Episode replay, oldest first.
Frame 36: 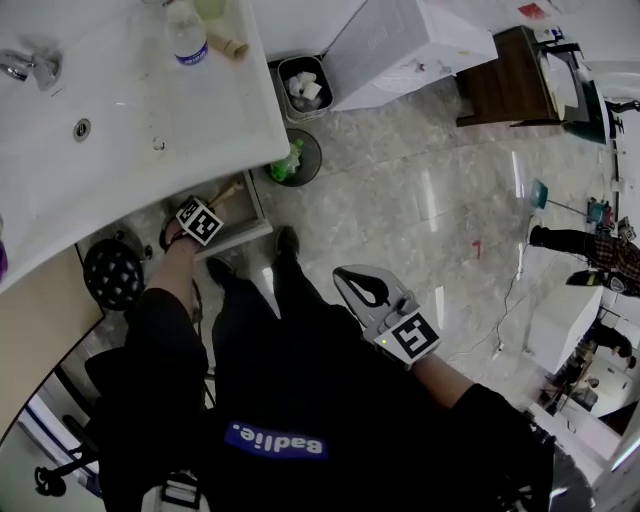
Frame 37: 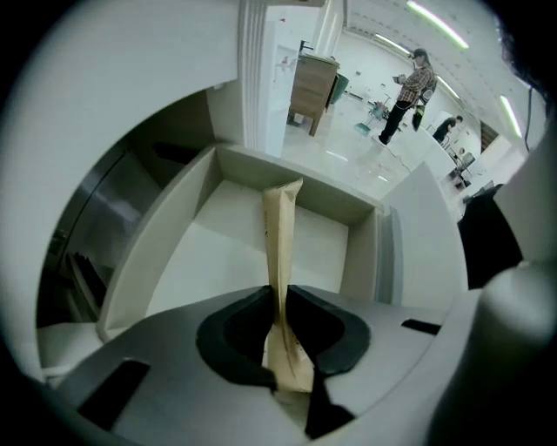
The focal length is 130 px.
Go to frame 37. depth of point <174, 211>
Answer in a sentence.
Looking through the camera, point <174, 211> is about 4.7 inches away.

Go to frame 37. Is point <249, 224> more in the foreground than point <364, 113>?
yes

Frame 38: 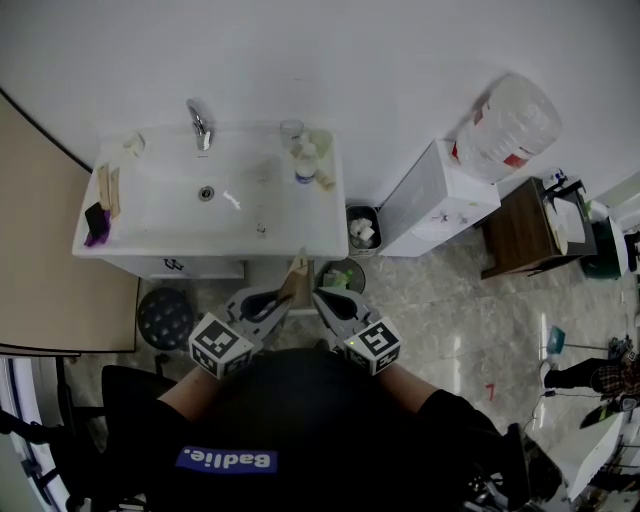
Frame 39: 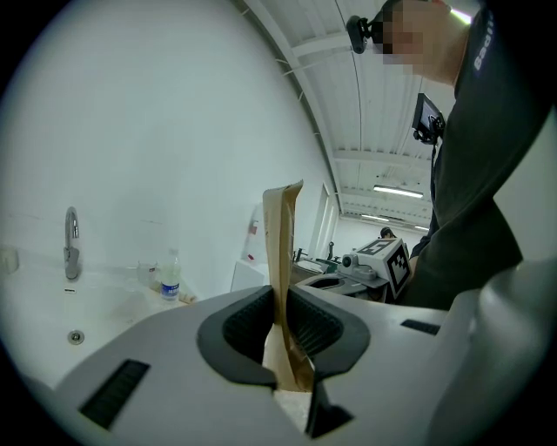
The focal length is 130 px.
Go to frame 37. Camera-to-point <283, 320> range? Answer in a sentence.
Relative to the camera, point <283, 320> sits at a depth of 3.8 inches.

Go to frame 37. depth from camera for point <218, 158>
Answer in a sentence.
Point <218, 158> appears at a camera distance of 6.2 inches.

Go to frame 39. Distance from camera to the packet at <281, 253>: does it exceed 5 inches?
no

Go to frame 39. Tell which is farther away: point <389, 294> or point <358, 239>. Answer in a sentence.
Seen from the camera, of point <389, 294> and point <358, 239> the further one is point <358, 239>.

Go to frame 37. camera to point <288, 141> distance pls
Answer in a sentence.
Point <288, 141> sits 44.2 inches from the camera.

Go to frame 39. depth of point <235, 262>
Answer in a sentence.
From the lens, point <235, 262> is about 36.6 inches away.

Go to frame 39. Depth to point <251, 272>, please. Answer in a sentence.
The camera is separated from point <251, 272> by 33.2 inches.

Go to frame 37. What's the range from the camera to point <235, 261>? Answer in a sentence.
Along the camera's viewing axis, point <235, 261> is 5.8 inches out.

